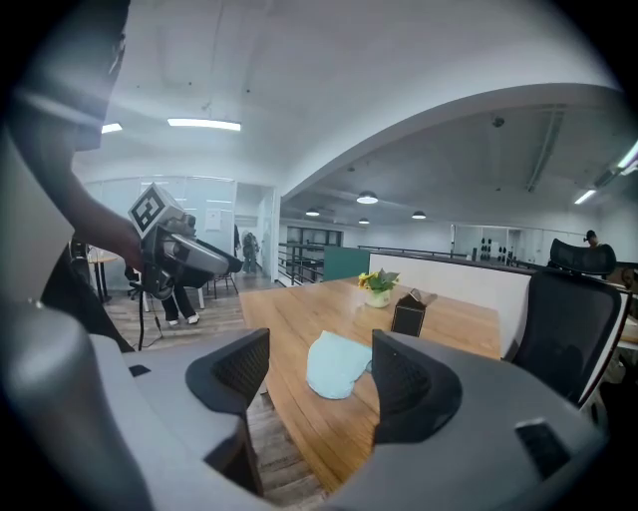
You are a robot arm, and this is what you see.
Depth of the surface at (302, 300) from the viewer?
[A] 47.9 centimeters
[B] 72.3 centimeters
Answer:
[B] 72.3 centimeters
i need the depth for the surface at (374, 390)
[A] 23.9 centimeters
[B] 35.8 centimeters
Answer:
[A] 23.9 centimeters
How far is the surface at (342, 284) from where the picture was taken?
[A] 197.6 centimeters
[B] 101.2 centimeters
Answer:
[B] 101.2 centimeters
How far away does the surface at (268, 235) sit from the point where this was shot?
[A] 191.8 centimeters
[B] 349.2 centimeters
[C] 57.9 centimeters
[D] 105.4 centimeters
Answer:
[B] 349.2 centimeters
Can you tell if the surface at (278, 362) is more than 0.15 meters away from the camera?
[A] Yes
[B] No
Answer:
[A] Yes
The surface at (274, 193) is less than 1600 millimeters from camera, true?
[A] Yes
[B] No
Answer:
[B] No
